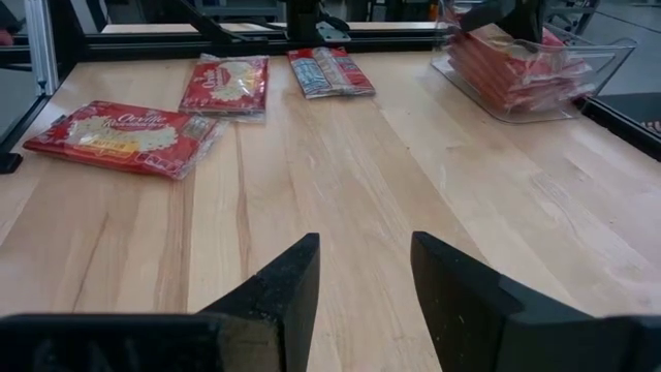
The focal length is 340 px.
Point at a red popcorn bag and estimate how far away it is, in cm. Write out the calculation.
Position in the image: (122, 137)
Edge pixels: (52, 126), (207, 150)
Apparent size = sqrt((207 - 52)^2 + (150 - 126)^2) = 157 px
Actual size ≈ 16.4 cm
Distance from the camera = focal length * actual size / apparent size = 340 * 16.4 / 157 = 35.5 cm
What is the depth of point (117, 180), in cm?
31.8
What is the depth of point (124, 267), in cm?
24.8
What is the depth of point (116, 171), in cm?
32.8
